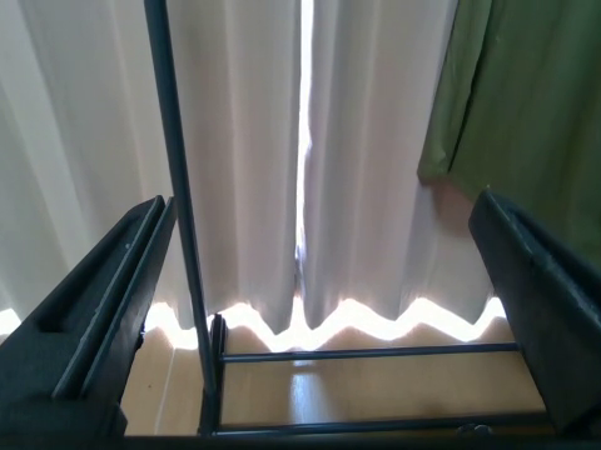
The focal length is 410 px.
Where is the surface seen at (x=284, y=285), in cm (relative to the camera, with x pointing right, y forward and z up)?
(-3.6, 89.0, -13.2)

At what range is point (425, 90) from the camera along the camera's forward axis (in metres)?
0.69

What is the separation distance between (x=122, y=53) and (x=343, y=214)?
0.48 meters

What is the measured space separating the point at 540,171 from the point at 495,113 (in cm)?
11.2

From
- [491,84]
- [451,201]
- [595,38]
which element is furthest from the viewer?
[451,201]

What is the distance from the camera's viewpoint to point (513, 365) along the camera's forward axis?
0.90 meters

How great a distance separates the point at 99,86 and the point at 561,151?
2.316 ft

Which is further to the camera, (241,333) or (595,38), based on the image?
(241,333)

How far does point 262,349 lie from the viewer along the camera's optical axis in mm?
917

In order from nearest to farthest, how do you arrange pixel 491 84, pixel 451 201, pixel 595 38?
pixel 595 38 < pixel 491 84 < pixel 451 201

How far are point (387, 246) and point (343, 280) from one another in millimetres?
132

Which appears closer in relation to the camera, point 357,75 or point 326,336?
point 357,75

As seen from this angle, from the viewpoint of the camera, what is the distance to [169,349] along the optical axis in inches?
34.82

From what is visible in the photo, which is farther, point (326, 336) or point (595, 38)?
point (326, 336)

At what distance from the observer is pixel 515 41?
58.1 centimetres

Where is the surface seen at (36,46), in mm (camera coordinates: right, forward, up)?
(-403, 612, 272)

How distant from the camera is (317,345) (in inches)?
36.61

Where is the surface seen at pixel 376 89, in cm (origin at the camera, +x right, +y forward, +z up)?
(12.5, 68.9, 22.7)

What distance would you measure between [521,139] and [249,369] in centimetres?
65.9

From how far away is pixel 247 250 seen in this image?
0.88 meters

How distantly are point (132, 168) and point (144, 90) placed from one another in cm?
16.5

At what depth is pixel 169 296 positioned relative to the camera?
3.029 ft

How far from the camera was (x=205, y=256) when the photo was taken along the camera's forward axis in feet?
2.85
